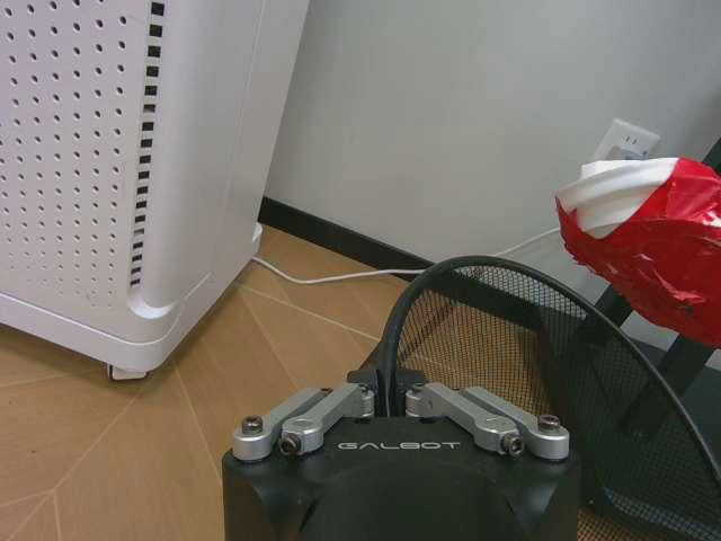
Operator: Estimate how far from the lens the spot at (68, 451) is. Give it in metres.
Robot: 0.445
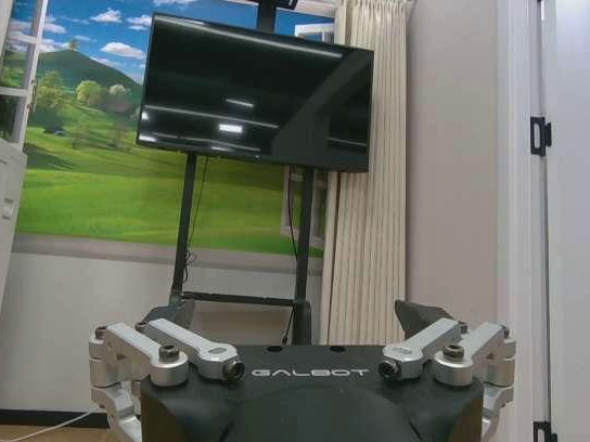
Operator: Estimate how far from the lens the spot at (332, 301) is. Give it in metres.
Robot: 1.856
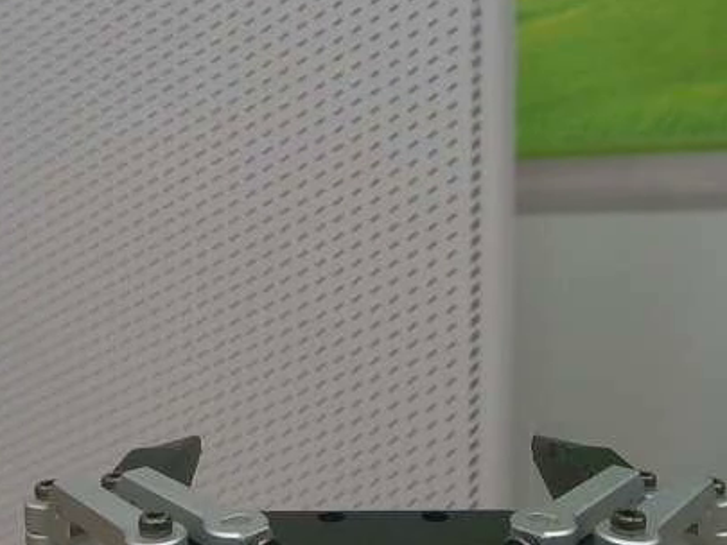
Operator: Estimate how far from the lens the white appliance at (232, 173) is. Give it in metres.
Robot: 0.663
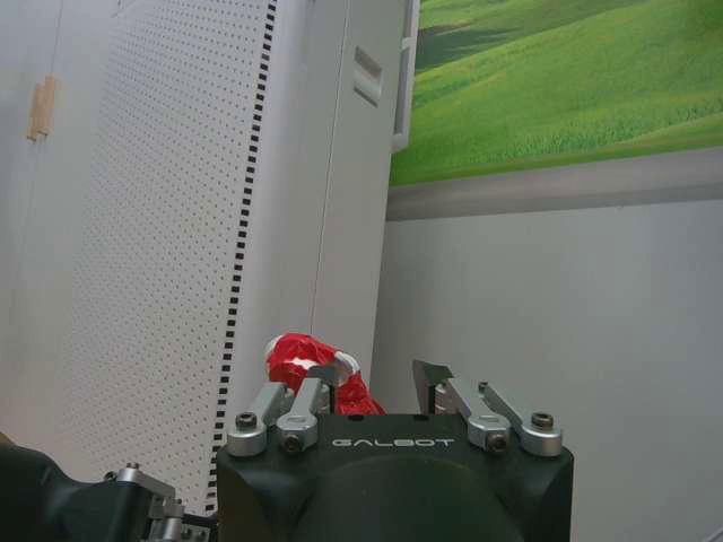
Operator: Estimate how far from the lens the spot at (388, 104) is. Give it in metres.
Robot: 0.769
